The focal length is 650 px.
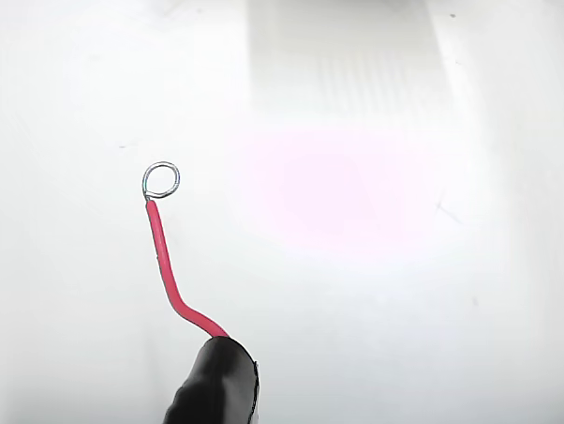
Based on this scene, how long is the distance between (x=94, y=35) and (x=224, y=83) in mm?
76

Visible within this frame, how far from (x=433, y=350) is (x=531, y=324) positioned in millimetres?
43

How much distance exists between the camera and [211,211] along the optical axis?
25.7 centimetres

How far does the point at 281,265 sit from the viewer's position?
0.811 feet

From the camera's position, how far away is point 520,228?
253mm

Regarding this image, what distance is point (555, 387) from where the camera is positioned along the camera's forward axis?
22.4 cm

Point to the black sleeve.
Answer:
[214, 394]

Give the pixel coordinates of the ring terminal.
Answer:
[160,178]

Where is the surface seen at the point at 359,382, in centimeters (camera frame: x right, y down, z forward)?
(2.8, 6.2, 22.7)

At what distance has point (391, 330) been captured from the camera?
0.236 m

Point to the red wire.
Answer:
(162, 258)

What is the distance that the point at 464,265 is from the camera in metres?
0.246

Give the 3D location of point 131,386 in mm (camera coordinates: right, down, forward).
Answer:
(-56, 65, 227)

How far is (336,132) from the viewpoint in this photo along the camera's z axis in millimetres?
272

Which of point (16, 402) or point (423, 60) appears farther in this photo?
point (423, 60)

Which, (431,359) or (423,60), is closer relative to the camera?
(431,359)

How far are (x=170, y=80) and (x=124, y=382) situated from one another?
136 mm

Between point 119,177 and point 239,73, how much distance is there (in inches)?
2.83

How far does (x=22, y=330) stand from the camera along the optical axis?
0.235m
